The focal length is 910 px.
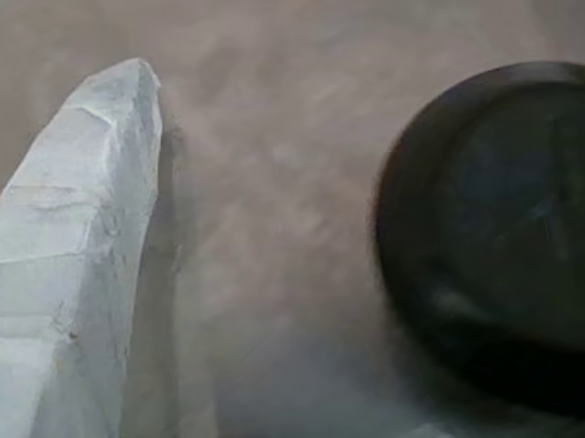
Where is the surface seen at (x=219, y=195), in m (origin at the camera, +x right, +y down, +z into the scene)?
(-0.010, -0.004, 0.134)

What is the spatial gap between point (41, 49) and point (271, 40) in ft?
0.12

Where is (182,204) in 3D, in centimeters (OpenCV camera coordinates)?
(-1.6, -0.2, 13.4)

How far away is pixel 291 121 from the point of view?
5.38 inches

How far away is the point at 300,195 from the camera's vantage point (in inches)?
5.22

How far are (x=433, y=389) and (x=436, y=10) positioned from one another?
0.06 meters

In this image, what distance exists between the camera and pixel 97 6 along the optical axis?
0.488 feet

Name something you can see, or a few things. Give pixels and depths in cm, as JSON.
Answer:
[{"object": "lid", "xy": [308, 35], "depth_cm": 14.3}, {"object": "black knob", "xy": [568, 233], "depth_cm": 11.0}]

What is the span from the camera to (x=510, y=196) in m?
0.11

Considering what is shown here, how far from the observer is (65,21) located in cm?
14.8

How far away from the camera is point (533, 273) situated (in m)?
0.11

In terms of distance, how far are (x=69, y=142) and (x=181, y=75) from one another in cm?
3.6

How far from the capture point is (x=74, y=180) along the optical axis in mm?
103

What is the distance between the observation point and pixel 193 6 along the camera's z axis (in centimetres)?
14.7

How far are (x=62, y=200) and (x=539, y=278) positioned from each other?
2.21 inches
